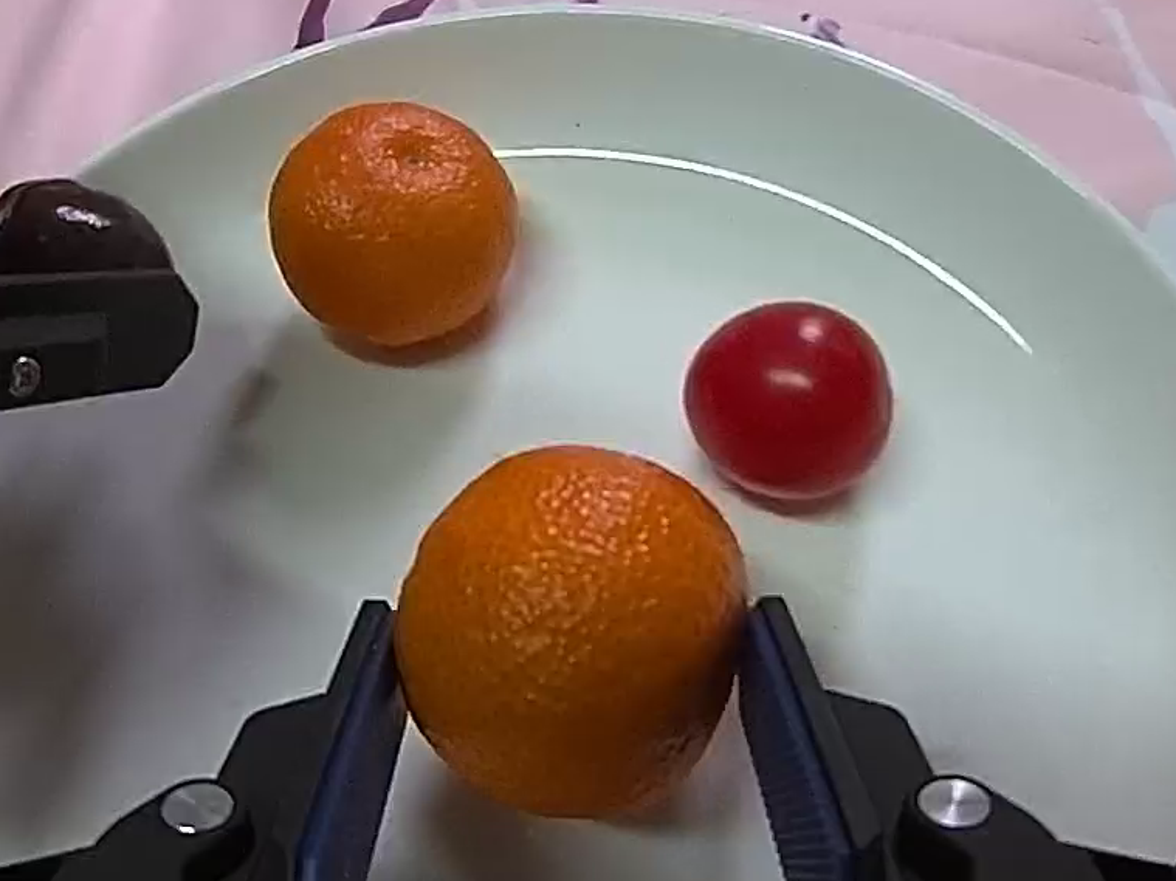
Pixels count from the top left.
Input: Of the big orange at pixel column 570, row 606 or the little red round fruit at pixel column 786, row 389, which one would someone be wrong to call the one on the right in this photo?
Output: the big orange
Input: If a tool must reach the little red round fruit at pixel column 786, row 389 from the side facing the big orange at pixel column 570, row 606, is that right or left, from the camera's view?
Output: left
